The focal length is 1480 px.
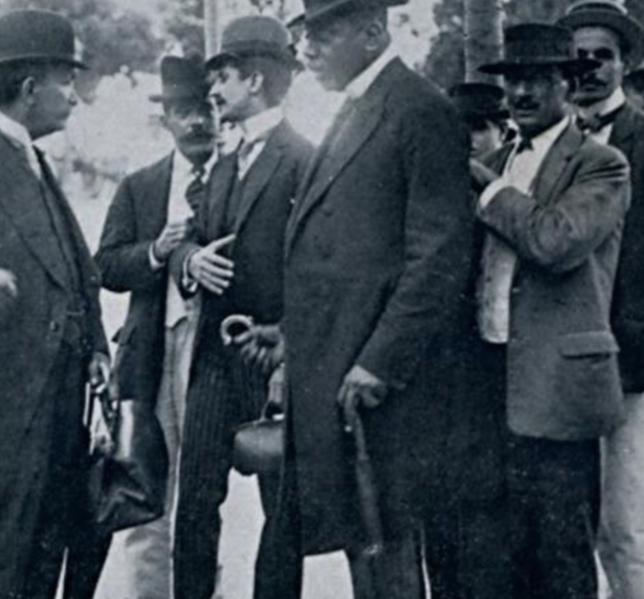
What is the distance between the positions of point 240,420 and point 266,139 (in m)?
0.95

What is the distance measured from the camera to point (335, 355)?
3973 mm

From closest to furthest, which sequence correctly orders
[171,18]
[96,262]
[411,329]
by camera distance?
[411,329], [96,262], [171,18]

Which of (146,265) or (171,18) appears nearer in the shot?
(146,265)

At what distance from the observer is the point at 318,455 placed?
13.1 ft

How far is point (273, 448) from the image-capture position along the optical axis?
14.5 feet

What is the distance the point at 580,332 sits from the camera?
13.3 ft

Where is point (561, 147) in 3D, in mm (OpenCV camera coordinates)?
(674, -428, 4191)

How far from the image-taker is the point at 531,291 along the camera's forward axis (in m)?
4.10

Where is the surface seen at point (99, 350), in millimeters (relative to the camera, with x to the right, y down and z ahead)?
(-658, 152, 4369)

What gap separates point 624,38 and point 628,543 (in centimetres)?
163

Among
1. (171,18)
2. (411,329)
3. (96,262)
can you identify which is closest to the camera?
(411,329)

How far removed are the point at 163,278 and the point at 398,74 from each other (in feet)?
4.74

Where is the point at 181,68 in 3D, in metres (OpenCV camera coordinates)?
(-0.49, -0.81, 5.21)

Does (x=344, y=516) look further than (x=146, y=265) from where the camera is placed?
No

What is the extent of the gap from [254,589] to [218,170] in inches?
56.0

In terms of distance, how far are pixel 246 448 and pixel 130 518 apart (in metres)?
0.41

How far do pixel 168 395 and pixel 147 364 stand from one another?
16 cm

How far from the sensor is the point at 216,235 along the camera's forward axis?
4986 millimetres

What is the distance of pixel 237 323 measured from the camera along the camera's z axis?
4.83 meters

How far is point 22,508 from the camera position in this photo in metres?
4.03

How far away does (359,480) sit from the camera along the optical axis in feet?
12.8

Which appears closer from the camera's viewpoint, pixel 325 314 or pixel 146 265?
pixel 325 314
